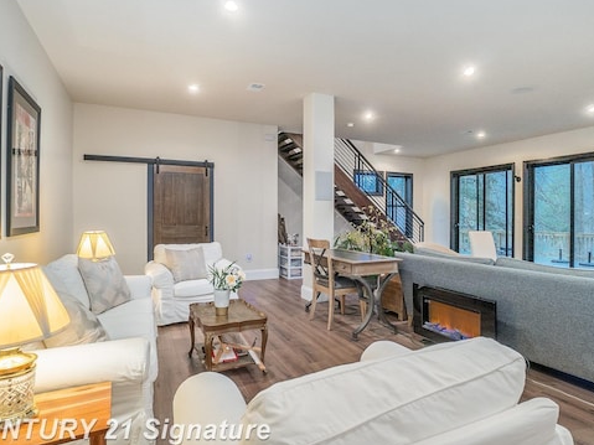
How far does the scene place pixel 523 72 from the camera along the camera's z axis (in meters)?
3.89

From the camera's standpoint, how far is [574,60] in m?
3.53

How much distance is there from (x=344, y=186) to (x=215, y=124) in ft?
8.71

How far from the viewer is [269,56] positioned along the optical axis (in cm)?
368

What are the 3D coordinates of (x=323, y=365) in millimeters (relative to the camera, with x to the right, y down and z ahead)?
(222, 1160, 3067)

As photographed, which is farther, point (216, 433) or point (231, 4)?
point (231, 4)

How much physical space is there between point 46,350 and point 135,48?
290 cm

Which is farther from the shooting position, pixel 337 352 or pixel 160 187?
pixel 160 187

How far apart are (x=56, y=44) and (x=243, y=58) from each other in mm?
1696

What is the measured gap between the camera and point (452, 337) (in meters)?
3.21

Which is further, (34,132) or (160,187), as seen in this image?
(160,187)

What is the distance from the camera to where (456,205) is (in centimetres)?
915

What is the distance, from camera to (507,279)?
2.82 m

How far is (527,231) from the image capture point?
7.32 meters

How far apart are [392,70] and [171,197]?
3.92 meters

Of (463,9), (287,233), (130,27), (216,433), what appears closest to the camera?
(216,433)

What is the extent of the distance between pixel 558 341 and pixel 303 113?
14.3 feet

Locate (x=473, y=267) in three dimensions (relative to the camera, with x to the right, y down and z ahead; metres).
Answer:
(1.51, 0.38, 3.08)

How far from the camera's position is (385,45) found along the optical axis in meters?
3.36

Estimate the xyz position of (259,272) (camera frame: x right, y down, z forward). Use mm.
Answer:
(-641, 874, 6721)

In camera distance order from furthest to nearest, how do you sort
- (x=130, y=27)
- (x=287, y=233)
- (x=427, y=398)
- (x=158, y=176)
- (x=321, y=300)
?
(x=287, y=233) → (x=158, y=176) → (x=321, y=300) → (x=130, y=27) → (x=427, y=398)

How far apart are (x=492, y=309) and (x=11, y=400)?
2.89 meters

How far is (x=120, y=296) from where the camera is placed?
3335 mm
